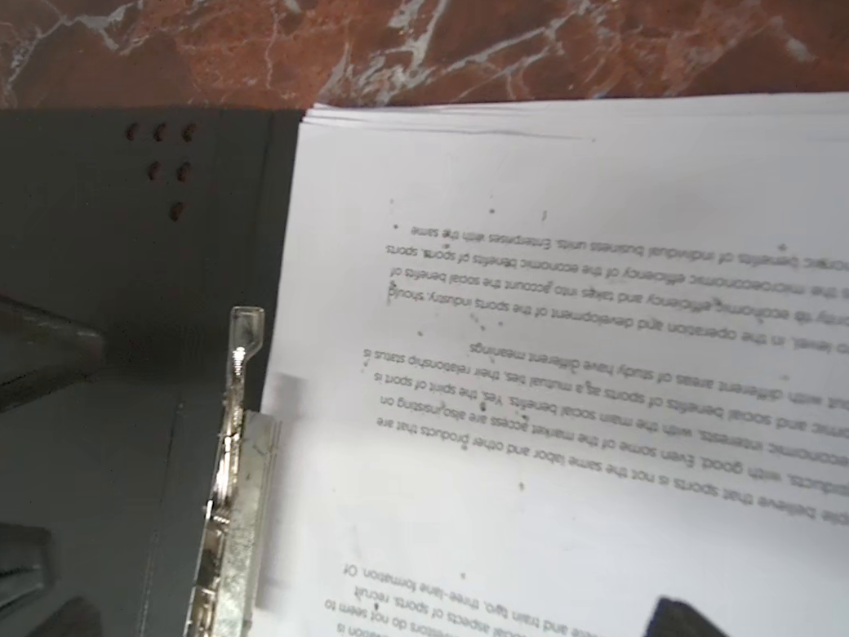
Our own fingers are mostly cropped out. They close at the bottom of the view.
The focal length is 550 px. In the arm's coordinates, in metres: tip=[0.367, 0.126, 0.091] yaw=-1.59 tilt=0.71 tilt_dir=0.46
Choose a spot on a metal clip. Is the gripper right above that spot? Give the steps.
Metal clip: pixel (250, 434)
Spot straight below the gripper: (457, 529)
Offset right in the picture ~ -0.058 m
Offset up in the picture ~ 0.026 m
Picture right, in the arm's axes = (cos(yaw), sin(yaw)) = (cos(-1.59), sin(-1.59)) = (-0.019, -1.000)
Picture up, in the arm's axes = (-sin(yaw), cos(yaw)) = (1.000, -0.019)
Move = offset right * picture right + offset up * picture up = -0.058 * (-0.019, -1.000) + 0.026 * (1.000, -0.019) = (0.027, 0.058) m
New position = tip + move = (0.367, 0.126) + (0.027, 0.058) = (0.394, 0.184) m
Length of the move = sqrt(0.027**2 + 0.058**2) = 0.064 m
Lined up (within 0.02 m)? 0.064 >= 0.02, so no
